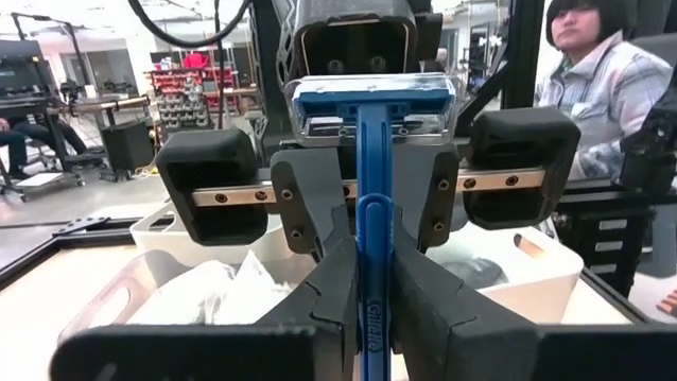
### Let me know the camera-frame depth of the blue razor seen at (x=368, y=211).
About 3.6 inches

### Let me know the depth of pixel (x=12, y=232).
About 103.7 inches

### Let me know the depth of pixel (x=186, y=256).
About 14.3 inches

